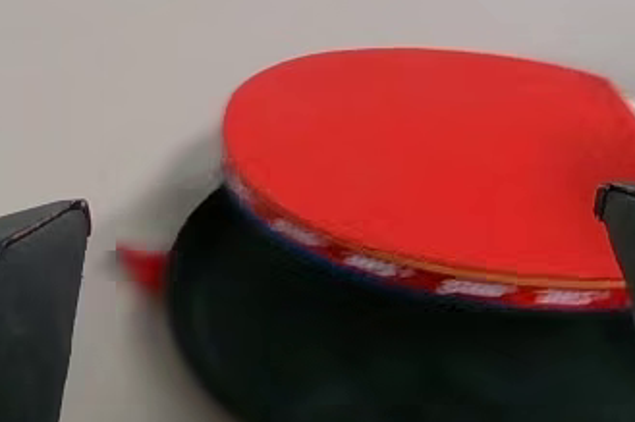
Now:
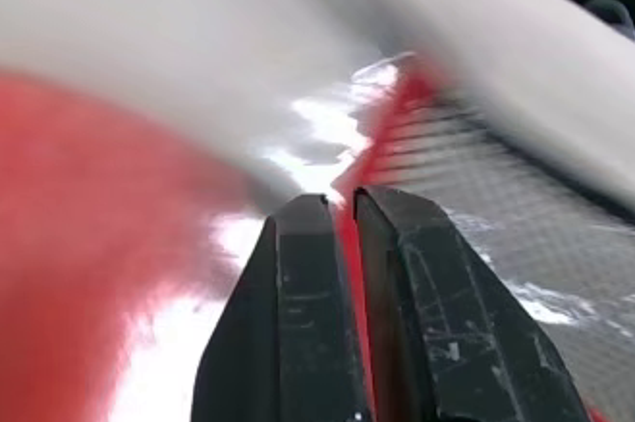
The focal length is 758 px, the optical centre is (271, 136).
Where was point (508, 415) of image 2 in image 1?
on the gripper
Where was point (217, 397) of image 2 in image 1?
on the gripper
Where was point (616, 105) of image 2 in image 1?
out of view
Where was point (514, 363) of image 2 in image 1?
on the gripper
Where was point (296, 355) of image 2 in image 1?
on the gripper
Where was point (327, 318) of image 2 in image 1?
on the gripper
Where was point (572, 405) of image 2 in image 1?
on the gripper
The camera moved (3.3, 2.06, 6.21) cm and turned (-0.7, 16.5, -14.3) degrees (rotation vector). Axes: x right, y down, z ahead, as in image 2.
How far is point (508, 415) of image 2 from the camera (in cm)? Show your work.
Match in image 1: it moves with the camera, so can't triangulate
Estimated depth ≈ 6.1 cm
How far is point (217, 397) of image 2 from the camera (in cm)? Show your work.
Match in image 1: it moves with the camera, so can't triangulate
Estimated depth ≈ 6.4 cm
